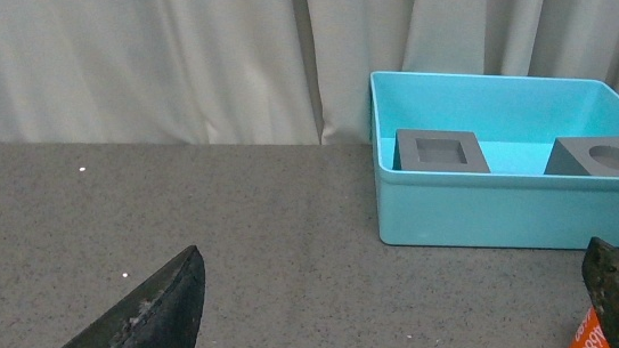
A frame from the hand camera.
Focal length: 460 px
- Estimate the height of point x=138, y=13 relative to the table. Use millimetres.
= 179
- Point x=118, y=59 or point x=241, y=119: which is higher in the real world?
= point x=118, y=59
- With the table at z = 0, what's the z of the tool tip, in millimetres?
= 260
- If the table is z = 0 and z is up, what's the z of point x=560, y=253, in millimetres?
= 0
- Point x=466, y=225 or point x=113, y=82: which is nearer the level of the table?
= point x=466, y=225
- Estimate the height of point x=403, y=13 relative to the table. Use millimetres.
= 181
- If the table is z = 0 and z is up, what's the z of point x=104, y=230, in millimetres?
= 0
